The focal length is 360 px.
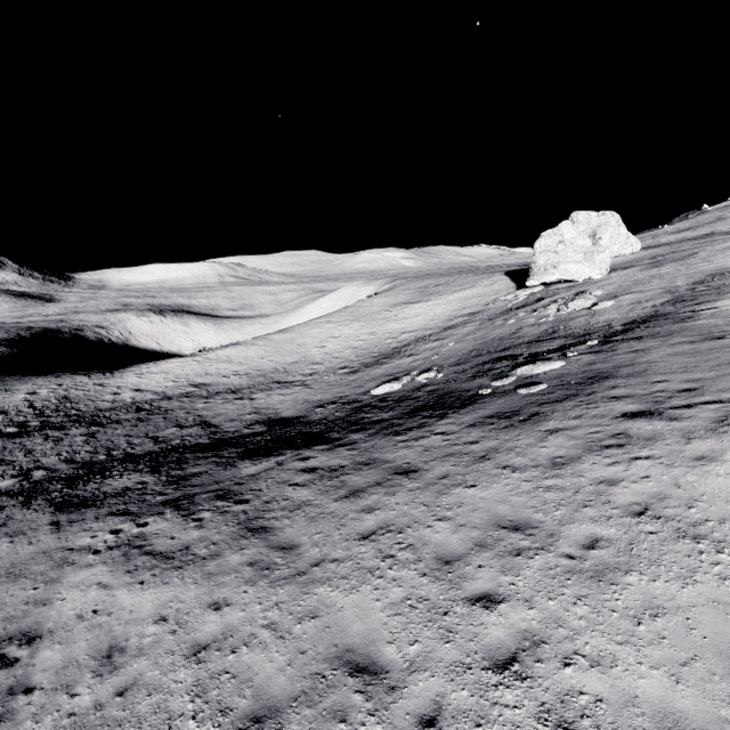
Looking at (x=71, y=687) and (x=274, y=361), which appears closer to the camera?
(x=71, y=687)

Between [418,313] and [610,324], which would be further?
[418,313]

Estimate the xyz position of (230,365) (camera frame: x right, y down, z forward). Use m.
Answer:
(-16.09, 0.07, 43.81)

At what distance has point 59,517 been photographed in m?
15.0

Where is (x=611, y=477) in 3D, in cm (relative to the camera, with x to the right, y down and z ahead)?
(579, 263, 855)

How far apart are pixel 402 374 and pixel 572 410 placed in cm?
1429

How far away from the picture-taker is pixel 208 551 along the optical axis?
34.4 feet

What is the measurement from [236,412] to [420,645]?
23.9 m

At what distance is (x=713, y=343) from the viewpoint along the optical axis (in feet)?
45.7

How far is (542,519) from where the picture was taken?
8.03 m

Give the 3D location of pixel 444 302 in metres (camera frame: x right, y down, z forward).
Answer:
(10.21, -8.01, 47.03)

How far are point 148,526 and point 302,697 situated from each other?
30.9ft

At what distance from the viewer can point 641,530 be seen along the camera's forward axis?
704 centimetres

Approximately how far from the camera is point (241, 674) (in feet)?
21.8

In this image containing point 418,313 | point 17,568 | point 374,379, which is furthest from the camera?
point 418,313

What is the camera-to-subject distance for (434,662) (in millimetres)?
5965

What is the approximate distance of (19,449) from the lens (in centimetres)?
2455

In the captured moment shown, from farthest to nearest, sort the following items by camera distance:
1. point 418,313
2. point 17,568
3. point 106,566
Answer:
point 418,313
point 17,568
point 106,566

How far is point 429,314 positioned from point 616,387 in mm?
32189

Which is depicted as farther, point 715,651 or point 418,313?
point 418,313

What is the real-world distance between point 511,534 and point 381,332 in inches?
1432

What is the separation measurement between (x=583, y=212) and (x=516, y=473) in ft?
154

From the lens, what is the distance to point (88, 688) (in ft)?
23.7
